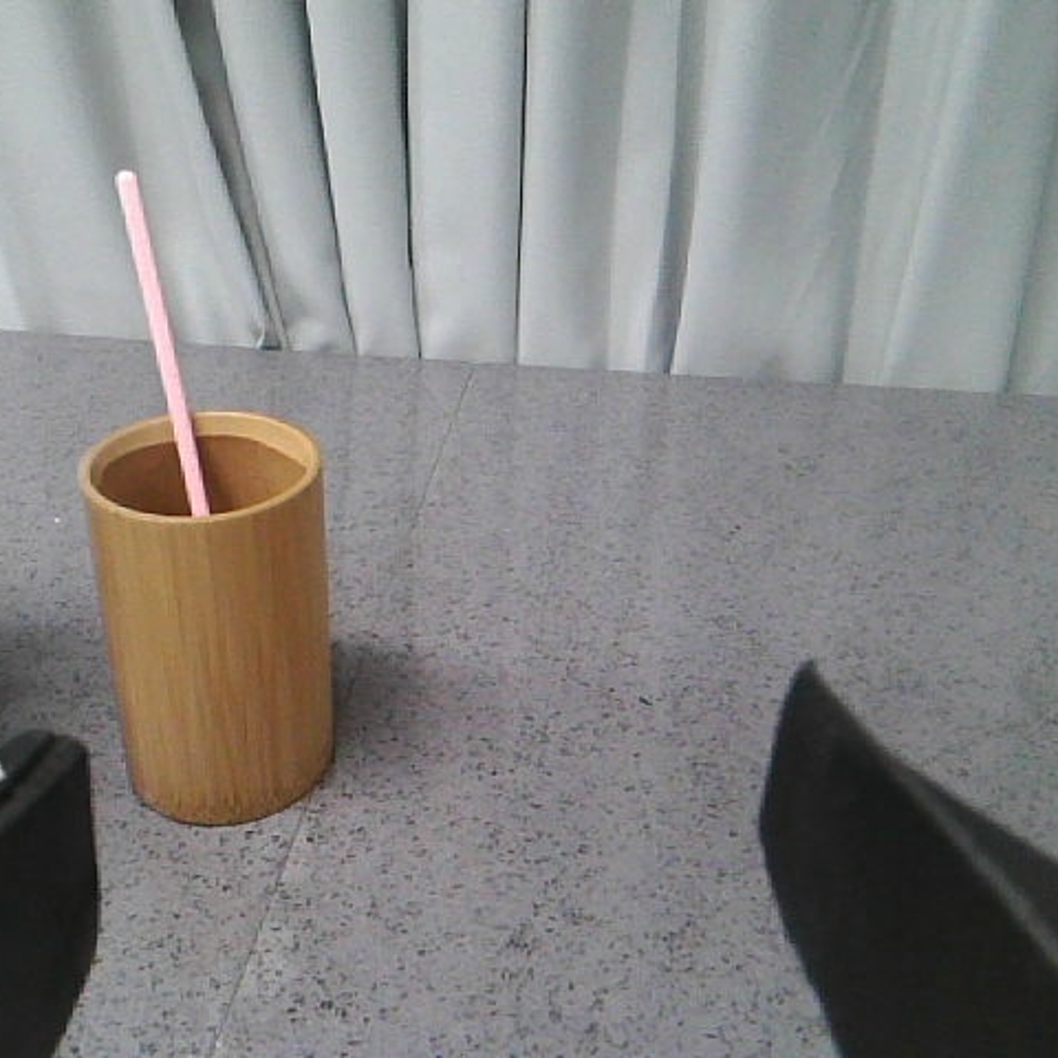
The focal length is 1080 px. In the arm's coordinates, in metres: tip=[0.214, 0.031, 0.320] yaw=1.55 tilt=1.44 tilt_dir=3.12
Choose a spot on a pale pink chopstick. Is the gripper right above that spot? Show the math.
Pale pink chopstick: at (126, 181)
Where the gripper would land: below the picture
Gap right in the picture ≈ -0.102 m
Gap up in the picture ≈ 0.309 m
Picture right, in the arm's axes = (cos(yaw), sin(yaw)) = (cos(1.55), sin(1.55)) = (0.021, 1.000)
Picture up, in the arm's axes = (-sin(yaw), cos(yaw)) = (-1.000, 0.021)
Move = gap right × picture right + gap up × picture up = -0.102 × (0.021, 1.000) + 0.309 × (-1.000, 0.021) = (-0.311, -0.096) m
Target = tip + move = (0.214, 0.031) + (-0.311, -0.096) = (-0.097, -0.065) m
Length of the move = √((-0.311)² + (-0.096)²) = 0.325 m
Lined up (within 0.02 m)? 0.325 ≥ 0.02, so no
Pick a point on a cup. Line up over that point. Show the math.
Cup: at (214, 600)
Where the gripper would land: below the picture
Gap right in the picture ≈ -0.069 m
Gap up in the picture ≈ 0.205 m
Picture right, in the arm's axes = (cos(yaw), sin(yaw)) = (cos(1.55), sin(1.55)) = (0.021, 1.000)
Picture up, in the arm's axes = (-sin(yaw), cos(yaw)) = (-1.000, 0.021)
Move = gap right × picture right + gap up × picture up = -0.069 × (0.021, 1.000) + 0.205 × (-1.000, 0.021) = (-0.206, -0.065) m
Target = tip + move = (0.214, 0.031) + (-0.206, -0.065) = (0.008, -0.034) m
Length of the move = √((-0.206)² + (-0.065)²) = 0.216 m
Lined up before moving (within 0.02 m)? 0.216 ≥ 0.02, so no
